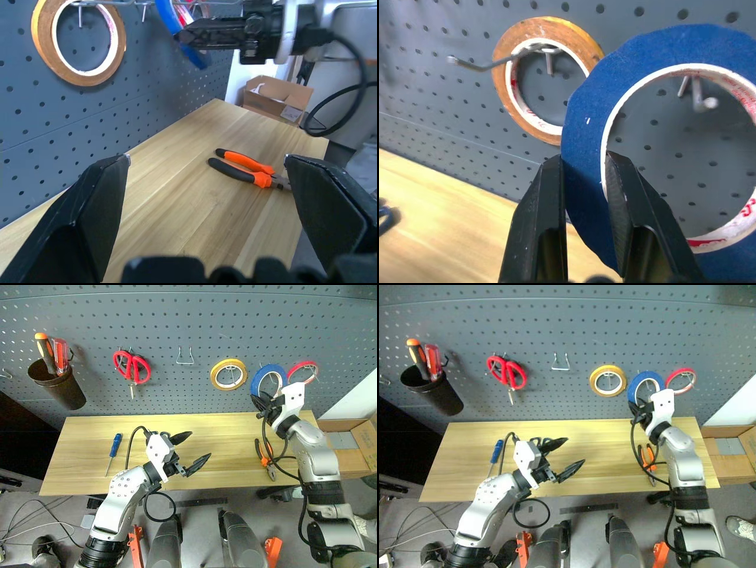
**For the spot at (661, 119) and the spot at (449, 272), whose distance to the camera is larger?**
The spot at (449, 272)

**Roughly how far is the spot at (430, 222) from the spot at (449, 272) in the actual scene?**
3in

**The spot at (422, 74) to the spot at (404, 31), how far?**
2in

**How far away from the viewer does the spot at (425, 121) sit?**
12in

**depth of the spot at (404, 31)**
9in

**Is the spot at (542, 102) nearer to the point the photo was taken from than the spot at (430, 222)? Return a boolean.**
True

**What is the depth value of the spot at (422, 74)?**
10in

